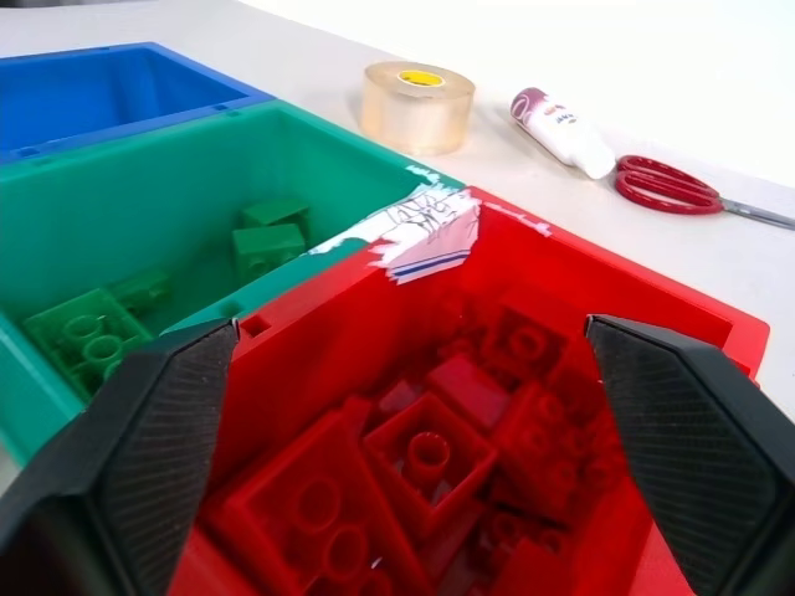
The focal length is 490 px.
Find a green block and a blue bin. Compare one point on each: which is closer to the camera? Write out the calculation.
Green block: pixel (263, 248), depth ≈ 24.0 cm
Blue bin: pixel (119, 104), depth ≈ 32.1 cm
Compare the depths: 24.0 < 32.1
Answer: green block
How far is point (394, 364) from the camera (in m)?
0.199
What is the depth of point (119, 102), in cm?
32.1
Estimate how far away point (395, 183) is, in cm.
22.8
